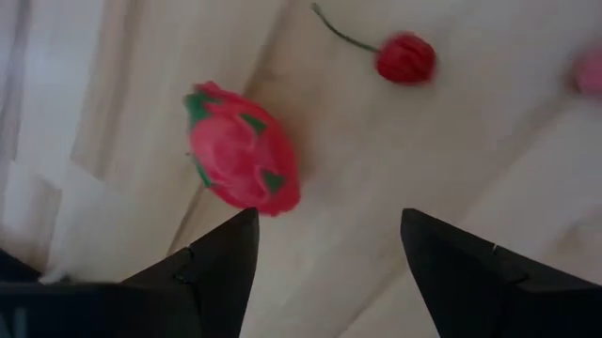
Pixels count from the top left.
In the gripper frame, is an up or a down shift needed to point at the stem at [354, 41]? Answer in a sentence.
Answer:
In the end effector's frame, pointing straight at the stem at [354, 41] requires the gripper to move up.
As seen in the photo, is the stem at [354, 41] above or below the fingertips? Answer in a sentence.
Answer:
The stem at [354, 41] appears above the fingertips in the photo.
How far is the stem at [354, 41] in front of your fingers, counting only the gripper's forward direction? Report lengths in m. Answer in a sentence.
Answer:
The stem at [354, 41] lies ahead of the gripper tips, along the gripper axis, by 0.063 meters.
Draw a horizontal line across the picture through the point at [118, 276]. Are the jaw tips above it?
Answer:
Yes.
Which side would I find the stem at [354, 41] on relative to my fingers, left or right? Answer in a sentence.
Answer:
With respect to the fingers, the stem at [354, 41] is located on the right.
